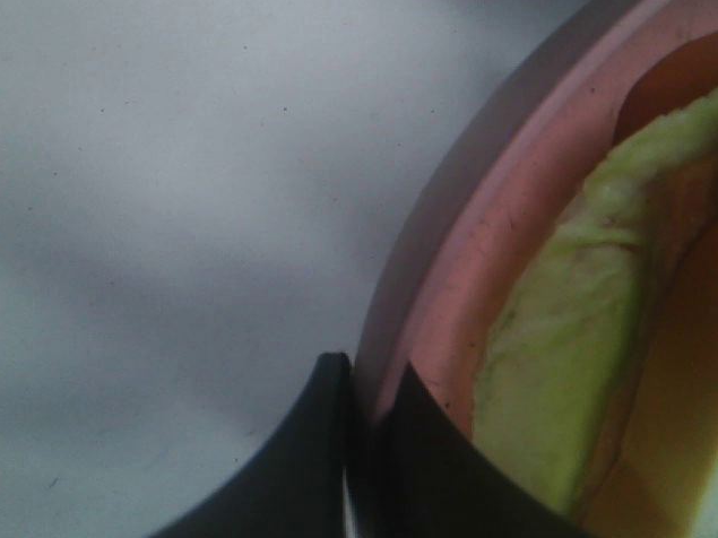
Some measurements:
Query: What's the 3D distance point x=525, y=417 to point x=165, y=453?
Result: 7.7 in
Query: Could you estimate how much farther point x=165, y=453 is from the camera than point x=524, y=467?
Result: 5.6 in
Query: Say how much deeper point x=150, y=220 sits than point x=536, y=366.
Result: 4.2 in
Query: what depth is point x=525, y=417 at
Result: 4.4 in
